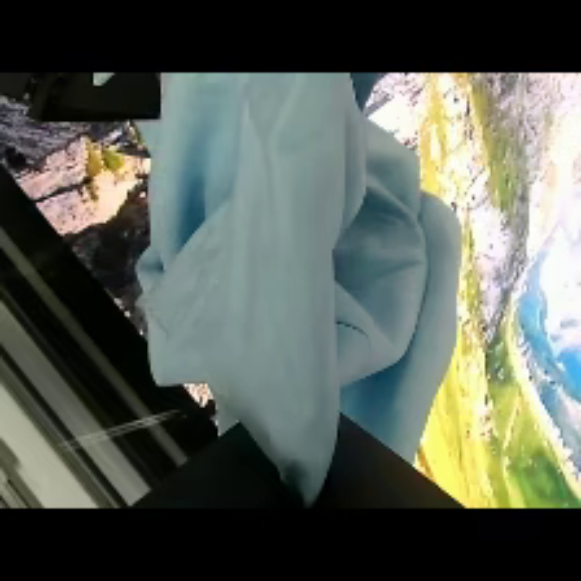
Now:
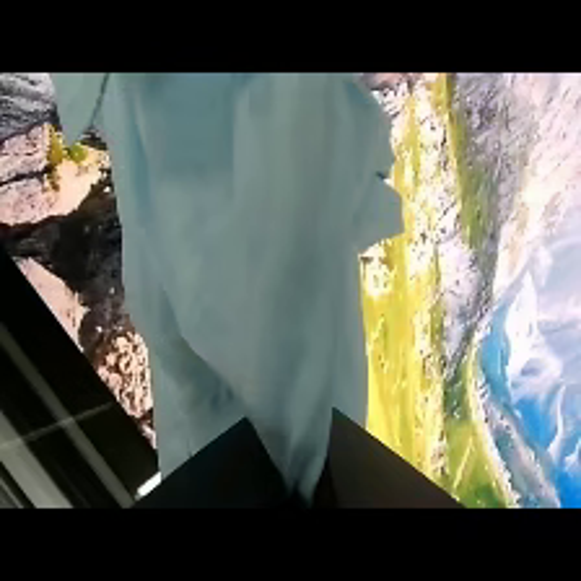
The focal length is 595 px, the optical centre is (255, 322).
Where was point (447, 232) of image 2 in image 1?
[477, 198]
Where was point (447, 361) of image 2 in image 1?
[486, 325]
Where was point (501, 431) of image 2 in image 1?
[546, 387]
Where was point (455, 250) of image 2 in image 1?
[486, 215]
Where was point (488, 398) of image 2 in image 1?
[530, 355]
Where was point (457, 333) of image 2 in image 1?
[495, 296]
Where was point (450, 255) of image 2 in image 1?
[481, 220]
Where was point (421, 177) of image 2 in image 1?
[447, 149]
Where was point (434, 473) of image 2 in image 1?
[482, 437]
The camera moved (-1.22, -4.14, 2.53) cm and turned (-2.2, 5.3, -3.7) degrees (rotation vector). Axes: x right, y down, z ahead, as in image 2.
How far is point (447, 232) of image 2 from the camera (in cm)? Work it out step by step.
In image 1: (477, 198)
Lens distortion: small
Corrected for the turn = (477, 198) rotated by (2.2, -5.3, 3.7) degrees = (426, 191)
Disparity in y = 191 − 232 = -41 px
Pixels from centre = 191 − 322 = -131 px
Depth = (focal length × move down − pixels from centre × move ahead) / disparity = (595 × (-4.14) − (-131) × 2.53) / (-41) = (-2463.3 − (-331.43)) / (-41) = -2131.87 / (-41) = 52.0 cm
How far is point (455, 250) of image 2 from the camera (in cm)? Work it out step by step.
In image 1: (486, 215)
Lens distortion: small
Corrected for the turn = (486, 215) rotated by (2.2, -5.3, 3.7) degrees = (433, 208)
Disparity in y = 208 − 250 = -42 px
Pixels from centre = 208 − 322 = -114 px
Depth = (focal length × move down − pixels from centre × move ahead) / disparity = (595 × (-4.14) − (-114) × 2.53) / (-42) = (-2463.3 − (-288.42)) / (-42) = -2174.88 / (-42) = 51.8 cm
